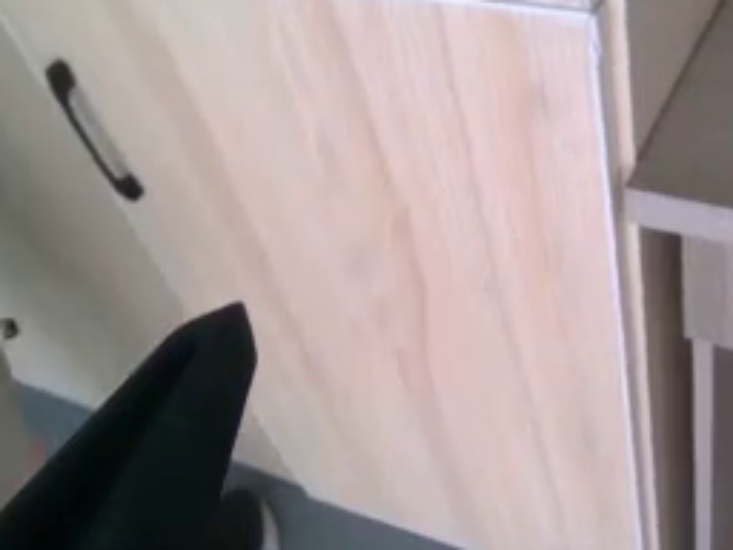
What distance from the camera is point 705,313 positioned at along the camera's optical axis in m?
0.561

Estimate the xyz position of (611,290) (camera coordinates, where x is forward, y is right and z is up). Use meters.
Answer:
(0.576, 0.155, -0.010)

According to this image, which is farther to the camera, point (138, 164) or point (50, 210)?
point (50, 210)

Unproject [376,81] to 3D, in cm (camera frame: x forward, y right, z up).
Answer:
(55.1, 0.8, 10.9)

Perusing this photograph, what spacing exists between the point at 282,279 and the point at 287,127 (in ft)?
0.591

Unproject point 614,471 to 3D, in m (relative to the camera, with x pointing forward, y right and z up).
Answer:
(0.740, 0.204, -0.162)

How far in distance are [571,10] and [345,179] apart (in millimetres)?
223

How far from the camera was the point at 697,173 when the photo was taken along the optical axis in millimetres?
499

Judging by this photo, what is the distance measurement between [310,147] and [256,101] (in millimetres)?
43

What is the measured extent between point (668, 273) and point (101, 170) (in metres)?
0.455

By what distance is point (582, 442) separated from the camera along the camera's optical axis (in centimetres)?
73.2

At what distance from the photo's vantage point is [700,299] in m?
0.555

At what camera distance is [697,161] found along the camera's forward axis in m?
0.505

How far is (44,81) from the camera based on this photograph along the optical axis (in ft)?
2.409

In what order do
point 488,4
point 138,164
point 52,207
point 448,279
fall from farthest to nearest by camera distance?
point 52,207 > point 138,164 > point 448,279 > point 488,4

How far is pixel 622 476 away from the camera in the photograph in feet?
2.430

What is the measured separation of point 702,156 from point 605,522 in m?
0.427

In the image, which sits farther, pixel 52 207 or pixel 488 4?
pixel 52 207

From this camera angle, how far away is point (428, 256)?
64.8 cm

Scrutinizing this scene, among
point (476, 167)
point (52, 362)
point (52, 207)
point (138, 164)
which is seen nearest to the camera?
point (476, 167)

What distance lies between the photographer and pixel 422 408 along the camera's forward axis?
0.821 metres

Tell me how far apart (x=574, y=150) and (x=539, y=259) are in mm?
100

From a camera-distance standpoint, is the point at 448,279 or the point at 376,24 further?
the point at 448,279
